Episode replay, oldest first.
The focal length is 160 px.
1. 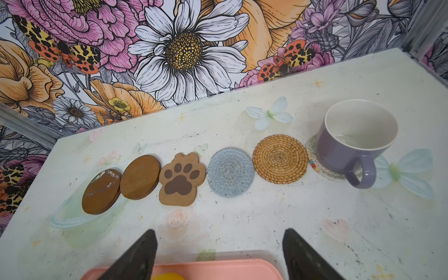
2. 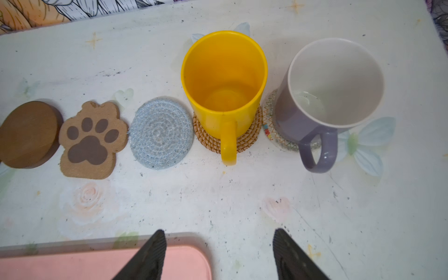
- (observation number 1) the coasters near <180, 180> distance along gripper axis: 22.9cm
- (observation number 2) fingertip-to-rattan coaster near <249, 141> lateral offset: Right 4.8cm
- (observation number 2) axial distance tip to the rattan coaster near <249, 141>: 14.9cm
